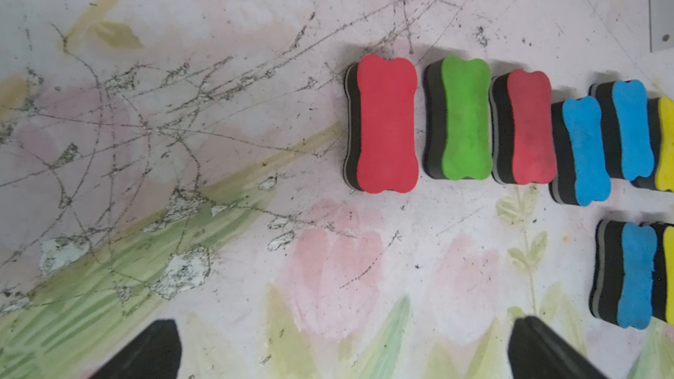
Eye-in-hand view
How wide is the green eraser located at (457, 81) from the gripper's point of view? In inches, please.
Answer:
1.5
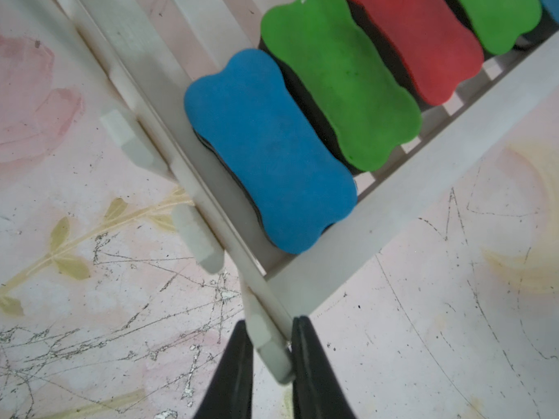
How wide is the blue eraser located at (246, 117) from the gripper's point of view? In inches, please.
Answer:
1.2
